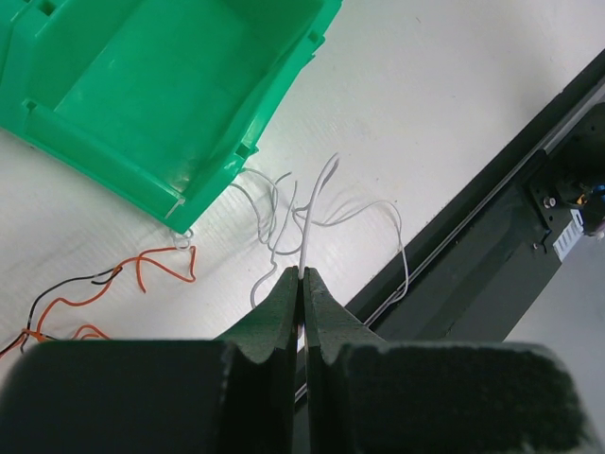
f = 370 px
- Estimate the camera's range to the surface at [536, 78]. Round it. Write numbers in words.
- Seventeen inches
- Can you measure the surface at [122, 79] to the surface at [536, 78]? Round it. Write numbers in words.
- Eighteen inches
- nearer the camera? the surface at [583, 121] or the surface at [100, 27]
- The surface at [100, 27]
